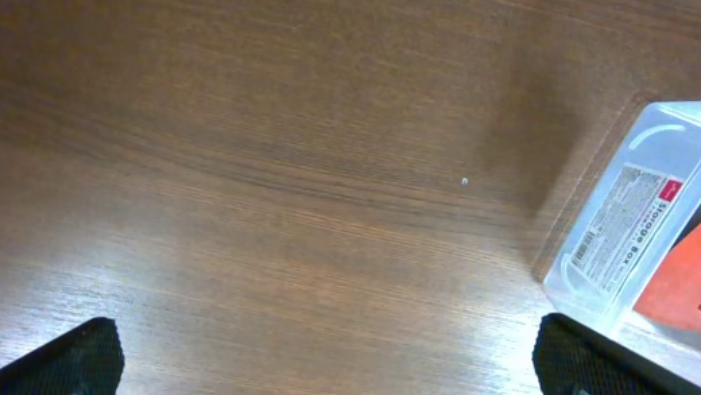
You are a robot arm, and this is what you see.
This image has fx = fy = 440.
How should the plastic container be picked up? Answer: Grip it gently by its rim or wall and keep it level so nothing spills out.
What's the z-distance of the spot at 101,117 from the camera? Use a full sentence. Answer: The distance from the camera to the spot at 101,117 comes out to 12.5 in.
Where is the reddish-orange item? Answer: The reddish-orange item is inside the clear plastic box.
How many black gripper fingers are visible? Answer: Two
